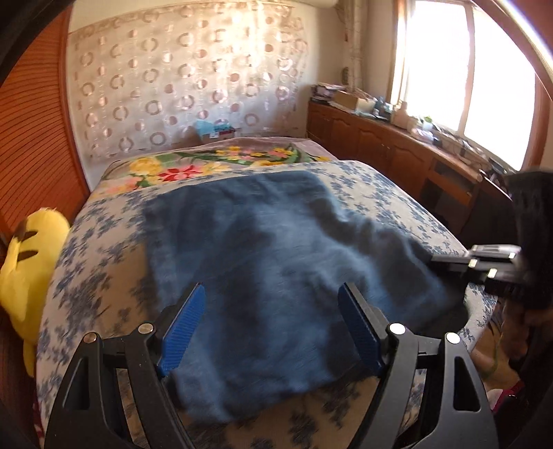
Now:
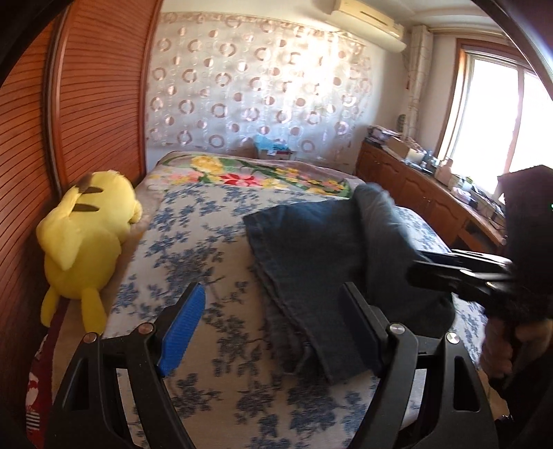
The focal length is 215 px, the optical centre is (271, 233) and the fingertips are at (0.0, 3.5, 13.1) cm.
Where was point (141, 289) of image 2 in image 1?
[51, 333]
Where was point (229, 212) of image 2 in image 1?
[124, 224]
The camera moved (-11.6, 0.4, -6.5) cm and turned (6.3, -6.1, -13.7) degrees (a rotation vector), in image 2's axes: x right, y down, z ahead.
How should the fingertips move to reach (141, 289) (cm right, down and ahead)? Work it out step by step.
Match in image 1: (51, 333)
Lens distortion: too large to triangulate
Depth by eye ≈ 20.6 cm
Right of the camera ≈ -14.9 cm
Down from the camera ≈ 6.4 cm
Offset = (right, down, depth) − fingertips = (-14.9, 6.4, 20.6) − (0.0, 3.5, 13.1) = (-14.9, 2.9, 7.5) cm
Between the fingers? no
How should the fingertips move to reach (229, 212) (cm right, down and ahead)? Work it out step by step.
Match in image 1: (124, 224)
Lens distortion: too large to triangulate
Depth by eye ≈ 36.1 cm
Right of the camera ≈ -7.2 cm
Down from the camera ≈ -3.7 cm
Offset = (right, down, depth) − fingertips = (-7.2, -3.7, 36.1) − (0.0, 3.5, 13.1) = (-7.2, -7.2, 23.0) cm
Between the fingers? no
